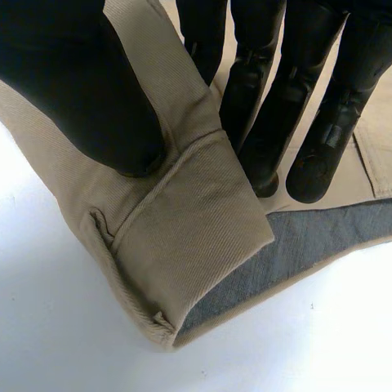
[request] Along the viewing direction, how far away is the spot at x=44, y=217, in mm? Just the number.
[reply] 146
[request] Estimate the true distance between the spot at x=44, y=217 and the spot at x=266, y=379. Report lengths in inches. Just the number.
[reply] 5.0
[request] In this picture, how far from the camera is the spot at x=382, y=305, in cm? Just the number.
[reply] 18.6
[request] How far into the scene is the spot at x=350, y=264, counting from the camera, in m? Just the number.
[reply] 0.188
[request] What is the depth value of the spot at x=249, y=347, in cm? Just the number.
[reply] 15.1
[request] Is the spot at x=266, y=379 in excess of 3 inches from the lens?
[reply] Yes.
